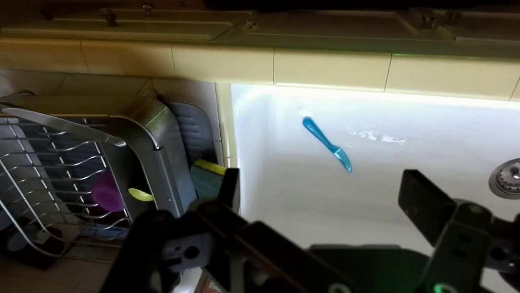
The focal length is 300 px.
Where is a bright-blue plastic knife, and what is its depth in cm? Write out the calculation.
Position in the image: (326, 143)
Endpoints: (303, 117), (352, 168)
Apparent span = √((352 - 303)² + (168 - 117)²) = 71 px
Actual span ≈ 16.9 cm
Distance from the camera = focal length × actual span / apparent span = 300 × 16.9 / 71 = 71.4 cm
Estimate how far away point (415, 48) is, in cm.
39.0
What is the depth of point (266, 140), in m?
0.678
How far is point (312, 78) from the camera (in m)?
0.420
